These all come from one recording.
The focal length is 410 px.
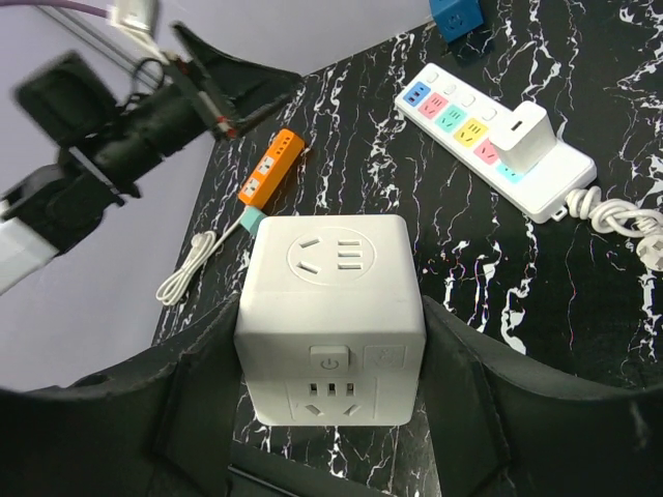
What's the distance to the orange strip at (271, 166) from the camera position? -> 74.3 cm.
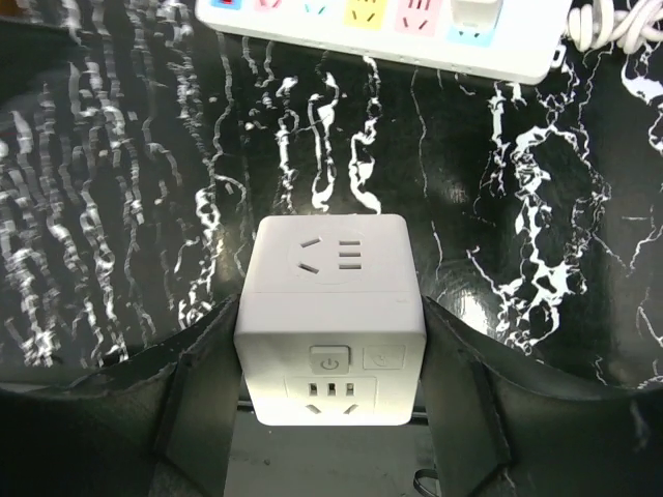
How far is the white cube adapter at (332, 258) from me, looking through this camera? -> 14.2 cm.
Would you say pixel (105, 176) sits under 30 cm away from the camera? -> Nope.
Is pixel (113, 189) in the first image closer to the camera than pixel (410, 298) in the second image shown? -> Nope.
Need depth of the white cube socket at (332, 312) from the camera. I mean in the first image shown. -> 12.3 cm.
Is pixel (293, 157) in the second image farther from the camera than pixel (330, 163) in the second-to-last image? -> Nope.
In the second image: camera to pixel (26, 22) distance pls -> 45.8 cm.
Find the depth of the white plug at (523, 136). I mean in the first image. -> 40.0 cm.
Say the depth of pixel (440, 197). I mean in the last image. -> 34.9 cm.
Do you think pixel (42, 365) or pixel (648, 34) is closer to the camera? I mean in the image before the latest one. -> Pixel (648, 34).
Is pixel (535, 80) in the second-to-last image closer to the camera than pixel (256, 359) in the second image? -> Nope.
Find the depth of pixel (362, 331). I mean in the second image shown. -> 12.0 cm.
